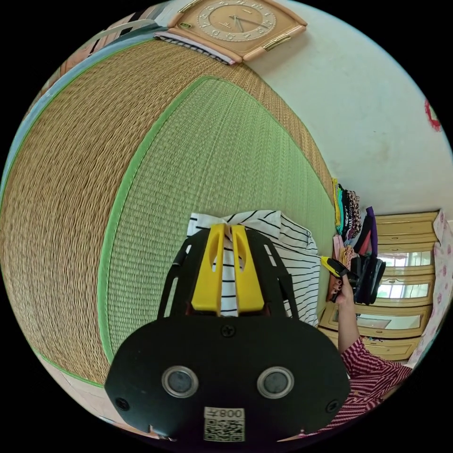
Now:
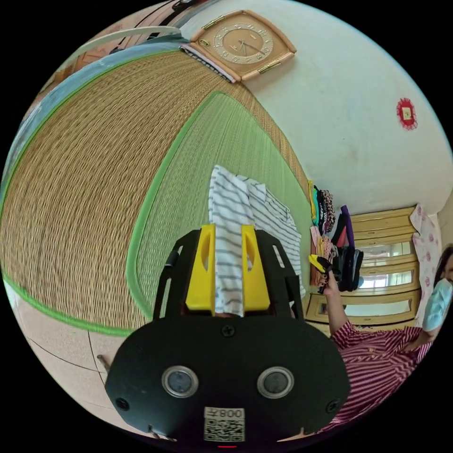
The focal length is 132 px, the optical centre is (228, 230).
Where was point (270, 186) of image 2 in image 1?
[287, 206]
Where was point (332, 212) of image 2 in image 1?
[358, 218]
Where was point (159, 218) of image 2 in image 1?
[119, 312]
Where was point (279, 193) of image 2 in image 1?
[300, 211]
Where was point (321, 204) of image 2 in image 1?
[346, 207]
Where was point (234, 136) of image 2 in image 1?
[232, 140]
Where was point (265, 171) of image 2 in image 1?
[281, 186]
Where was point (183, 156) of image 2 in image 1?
[134, 210]
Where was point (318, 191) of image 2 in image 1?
[343, 191]
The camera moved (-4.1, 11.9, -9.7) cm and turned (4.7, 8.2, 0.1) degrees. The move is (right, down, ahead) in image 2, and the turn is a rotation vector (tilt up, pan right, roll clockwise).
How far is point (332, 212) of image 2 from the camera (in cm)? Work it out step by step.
Same point in image 1: (358, 218)
Lens distortion: too large to triangulate
Depth by eye ≈ 86.3 cm
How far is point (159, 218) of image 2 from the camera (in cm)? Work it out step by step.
Same point in image 1: (119, 312)
Lens distortion: too large to triangulate
Depth by eye ≈ 17.2 cm
